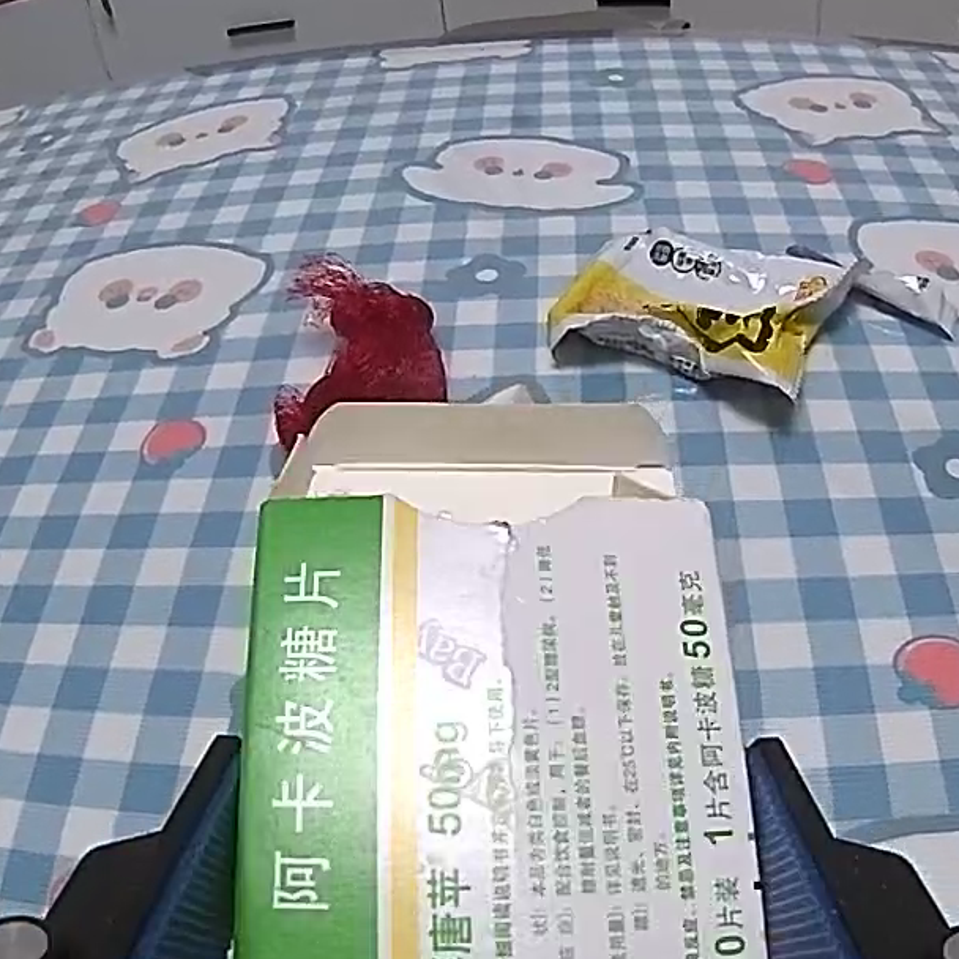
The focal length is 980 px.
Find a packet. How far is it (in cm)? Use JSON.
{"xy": [697, 306], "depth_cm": 31.3}
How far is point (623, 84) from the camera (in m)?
0.48
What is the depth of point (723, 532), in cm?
27.5
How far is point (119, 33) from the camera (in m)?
1.33
